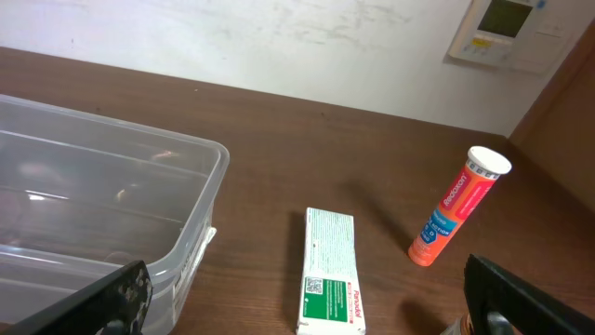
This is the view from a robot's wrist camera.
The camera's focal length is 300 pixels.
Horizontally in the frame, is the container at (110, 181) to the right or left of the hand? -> left
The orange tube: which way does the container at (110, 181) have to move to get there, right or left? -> right
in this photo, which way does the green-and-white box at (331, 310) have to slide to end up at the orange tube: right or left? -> right
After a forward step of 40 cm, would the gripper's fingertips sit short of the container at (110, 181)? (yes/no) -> No
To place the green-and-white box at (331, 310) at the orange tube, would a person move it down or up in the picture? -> up
